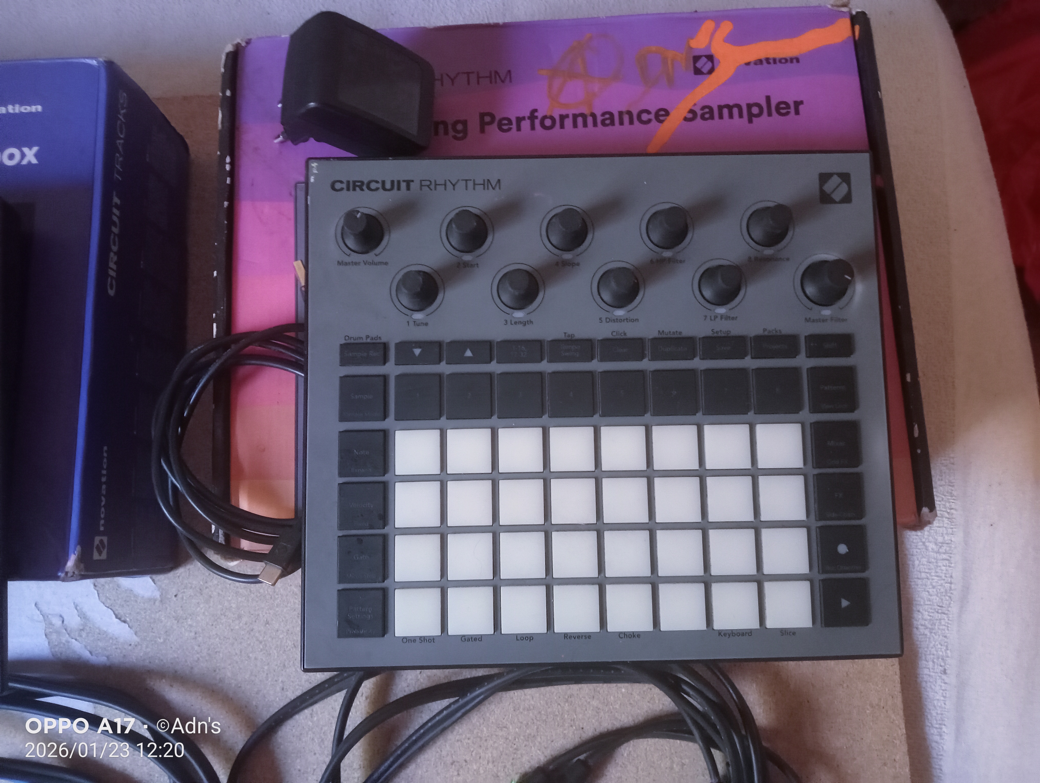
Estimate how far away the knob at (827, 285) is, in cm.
34.3
